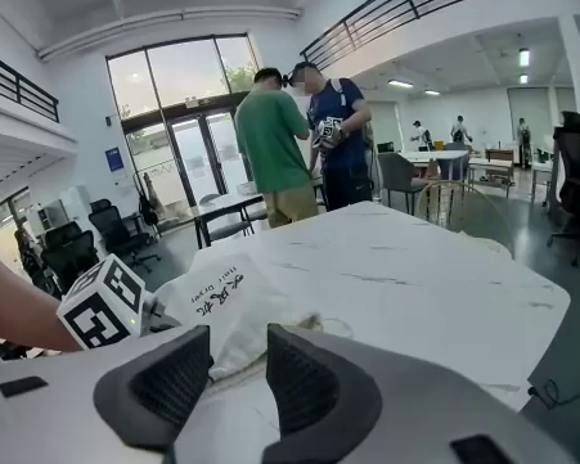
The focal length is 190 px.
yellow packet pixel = yellow packet not visible
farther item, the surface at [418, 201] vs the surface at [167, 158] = surface at [167, 158]
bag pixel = [217, 301]
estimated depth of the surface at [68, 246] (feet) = 3.1
